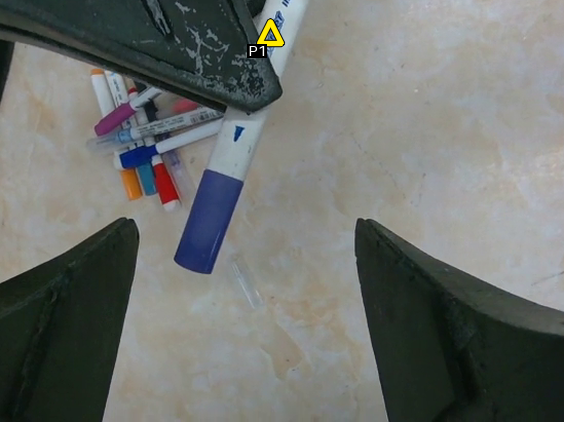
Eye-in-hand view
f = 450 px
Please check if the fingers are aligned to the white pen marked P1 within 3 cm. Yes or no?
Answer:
No.
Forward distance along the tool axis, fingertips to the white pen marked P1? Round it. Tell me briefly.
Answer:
Roughly 4 cm.
